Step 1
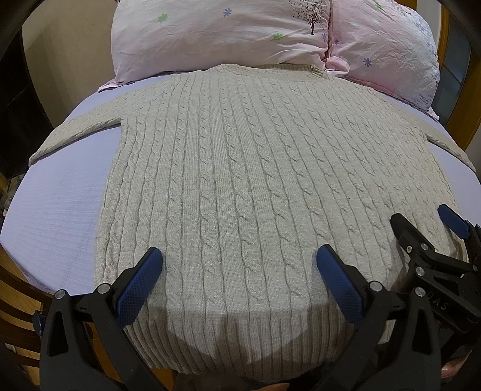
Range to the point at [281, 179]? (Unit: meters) 0.136 meters.
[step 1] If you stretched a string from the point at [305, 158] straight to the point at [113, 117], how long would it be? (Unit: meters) 0.269 meters.
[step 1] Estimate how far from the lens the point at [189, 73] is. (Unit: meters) 0.291 meters.
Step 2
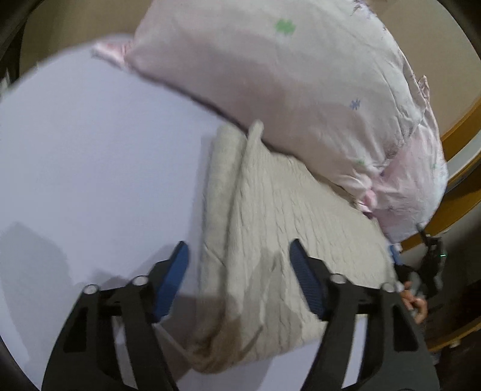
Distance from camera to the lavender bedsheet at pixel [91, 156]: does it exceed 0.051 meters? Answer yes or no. Yes.
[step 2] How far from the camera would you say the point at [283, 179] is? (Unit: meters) 0.209 meters.
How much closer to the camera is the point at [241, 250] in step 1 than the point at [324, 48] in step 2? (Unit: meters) 0.036 meters.
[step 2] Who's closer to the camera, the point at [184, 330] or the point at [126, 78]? The point at [184, 330].
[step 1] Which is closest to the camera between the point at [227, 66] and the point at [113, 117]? The point at [113, 117].
